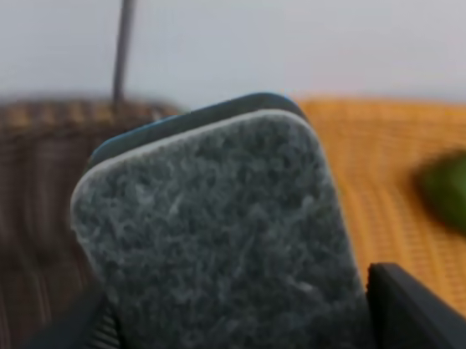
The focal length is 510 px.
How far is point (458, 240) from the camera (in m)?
0.352
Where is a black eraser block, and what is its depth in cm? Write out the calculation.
Pixel: (223, 240)
Edge pixels: (101, 283), (341, 216)
Span in the image = √((341 - 101)² + (283 - 216)²) = 249 px
Physical span ≈ 4.9 cm
Depth = focal length × physical span / span in the image = 510 × 4.9 / 249 = 10.0 cm
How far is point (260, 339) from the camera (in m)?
0.107
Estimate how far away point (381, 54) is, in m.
0.346
